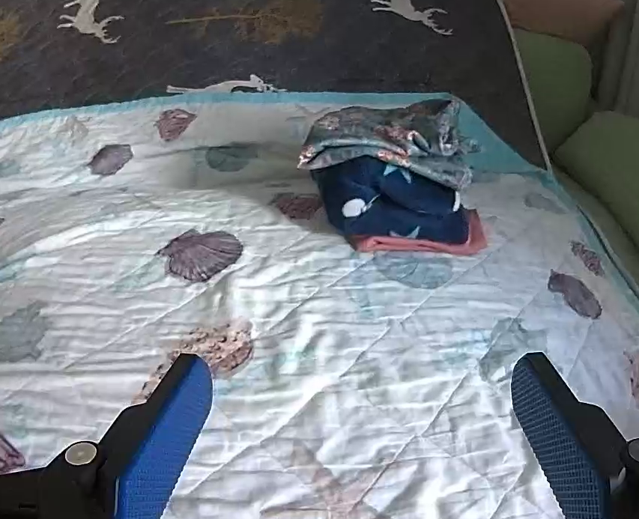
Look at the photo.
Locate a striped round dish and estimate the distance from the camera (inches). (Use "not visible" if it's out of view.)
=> not visible
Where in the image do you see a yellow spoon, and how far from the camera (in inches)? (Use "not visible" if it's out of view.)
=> not visible
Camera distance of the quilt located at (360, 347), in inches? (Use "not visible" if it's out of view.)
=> 16.3 inches
